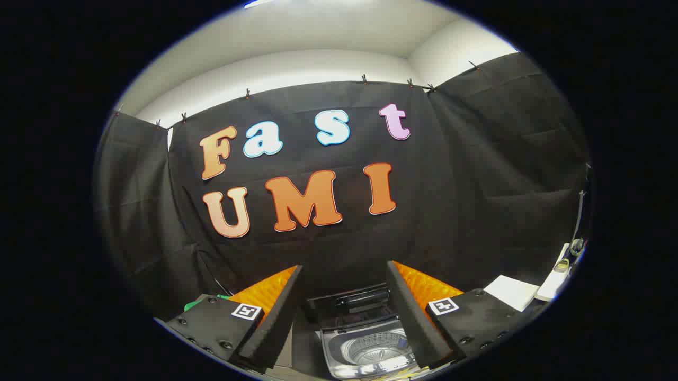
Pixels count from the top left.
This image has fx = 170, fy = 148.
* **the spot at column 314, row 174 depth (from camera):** 910 mm.
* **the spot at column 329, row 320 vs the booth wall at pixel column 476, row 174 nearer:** The spot at column 329, row 320.
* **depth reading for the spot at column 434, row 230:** 1008 mm.
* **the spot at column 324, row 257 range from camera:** 919 mm.
